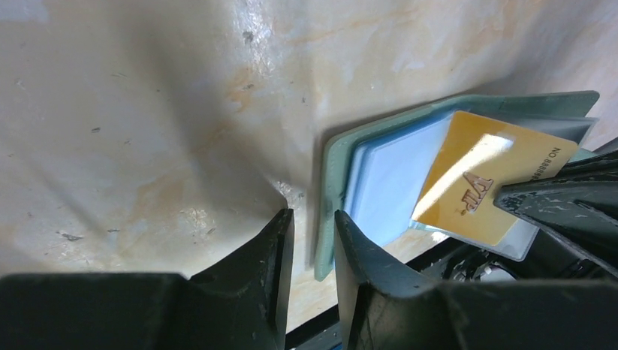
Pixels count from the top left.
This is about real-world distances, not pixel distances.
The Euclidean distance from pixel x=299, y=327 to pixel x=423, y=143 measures 194 mm.
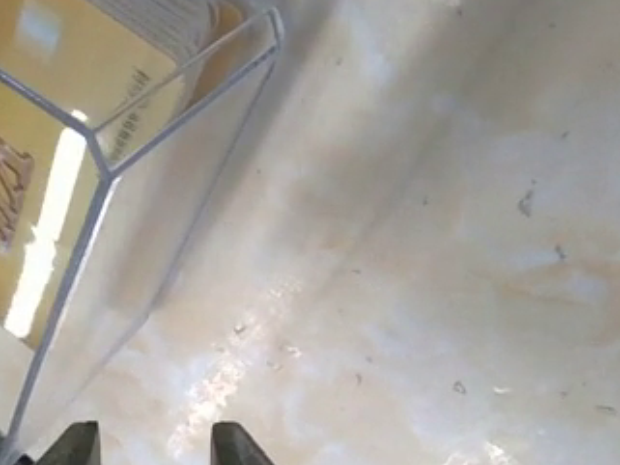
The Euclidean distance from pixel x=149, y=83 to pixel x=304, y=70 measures 34 mm.
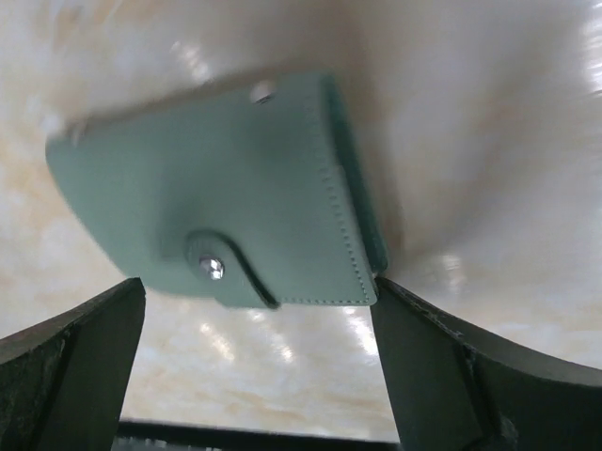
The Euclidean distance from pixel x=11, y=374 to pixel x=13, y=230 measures 164 mm.
